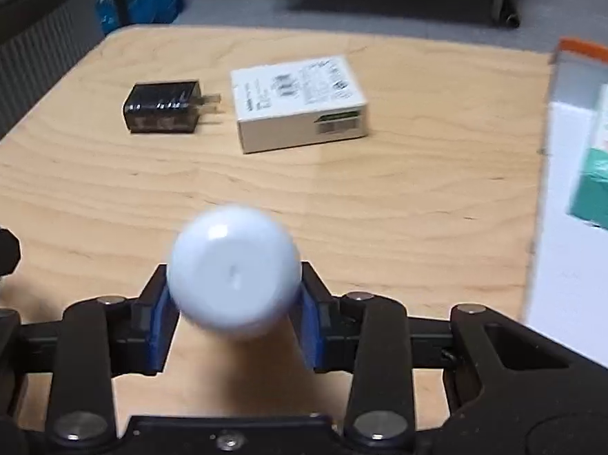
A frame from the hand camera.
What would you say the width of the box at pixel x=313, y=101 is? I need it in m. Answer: Somewhere near 0.076 m.
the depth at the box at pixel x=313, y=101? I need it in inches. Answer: 11.7 in from the camera.
